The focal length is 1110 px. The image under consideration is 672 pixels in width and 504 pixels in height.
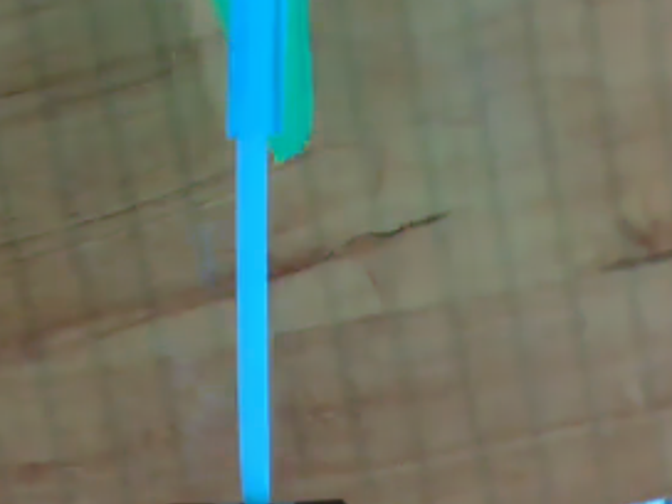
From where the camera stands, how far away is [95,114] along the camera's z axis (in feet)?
2.36

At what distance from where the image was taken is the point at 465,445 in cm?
77.1

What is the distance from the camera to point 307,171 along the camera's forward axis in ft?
2.42

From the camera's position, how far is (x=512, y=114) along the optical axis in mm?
750

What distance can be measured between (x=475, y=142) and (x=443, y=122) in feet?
0.08

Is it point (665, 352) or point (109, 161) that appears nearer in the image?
point (109, 161)

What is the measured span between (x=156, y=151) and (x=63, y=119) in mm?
64

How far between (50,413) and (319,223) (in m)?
0.22

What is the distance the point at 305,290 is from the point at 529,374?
0.16 m

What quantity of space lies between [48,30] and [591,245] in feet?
1.27

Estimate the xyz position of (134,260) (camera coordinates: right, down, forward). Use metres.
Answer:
(-0.133, 0.006, 0.732)

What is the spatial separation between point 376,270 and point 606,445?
201 millimetres

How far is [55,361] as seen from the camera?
73.3 centimetres

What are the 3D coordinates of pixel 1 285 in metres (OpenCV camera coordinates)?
(-0.220, 0.022, 0.723)

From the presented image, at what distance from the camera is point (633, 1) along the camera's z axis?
75.1 centimetres

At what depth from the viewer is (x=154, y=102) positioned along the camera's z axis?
0.72m

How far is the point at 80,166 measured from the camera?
721mm

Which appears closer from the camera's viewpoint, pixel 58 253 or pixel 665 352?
pixel 58 253

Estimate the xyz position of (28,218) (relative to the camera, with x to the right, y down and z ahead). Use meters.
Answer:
(-0.202, -0.022, 0.721)

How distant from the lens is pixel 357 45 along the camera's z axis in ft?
2.41
